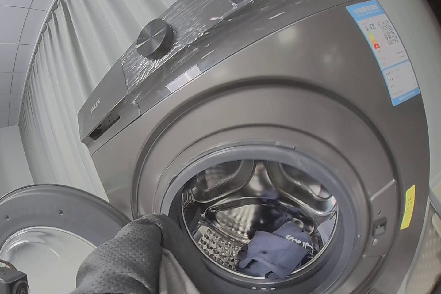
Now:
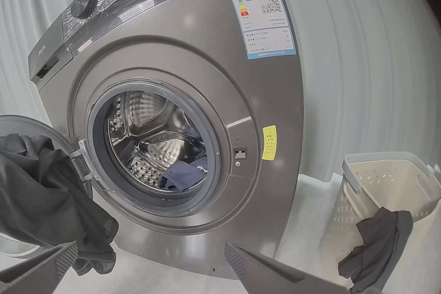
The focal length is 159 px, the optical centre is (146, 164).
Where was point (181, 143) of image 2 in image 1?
[257, 206]
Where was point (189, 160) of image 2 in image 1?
[269, 227]
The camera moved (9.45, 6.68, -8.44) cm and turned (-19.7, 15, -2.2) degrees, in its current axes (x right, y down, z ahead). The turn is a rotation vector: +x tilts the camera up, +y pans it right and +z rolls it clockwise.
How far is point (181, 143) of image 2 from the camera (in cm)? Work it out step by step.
Match in image 1: (257, 206)
Lens distortion: too large to triangulate
Estimated depth: about 64.2 cm
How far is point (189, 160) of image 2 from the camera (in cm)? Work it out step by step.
Match in image 1: (269, 227)
Lens distortion: too large to triangulate
Estimated depth: about 67.3 cm
